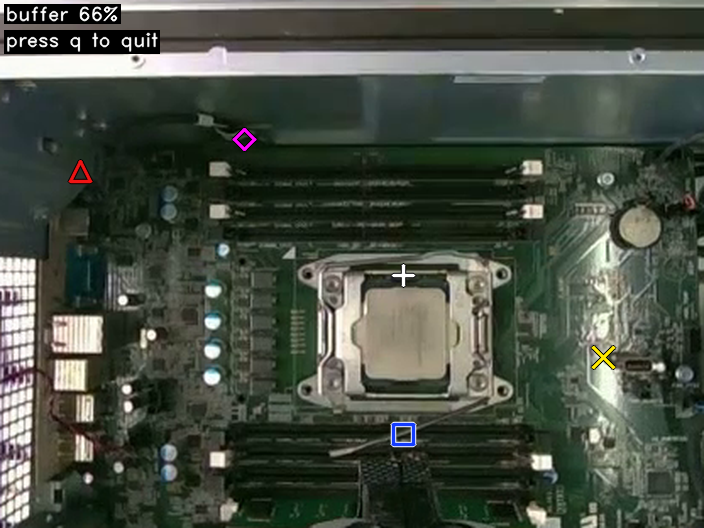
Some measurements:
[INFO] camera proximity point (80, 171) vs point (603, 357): point (80, 171)
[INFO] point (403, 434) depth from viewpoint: 0.323 m
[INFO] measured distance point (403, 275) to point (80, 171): 0.152 m
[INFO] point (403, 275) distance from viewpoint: 0.324 m
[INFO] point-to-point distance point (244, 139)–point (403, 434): 0.160 m
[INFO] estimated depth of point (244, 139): 0.324 m
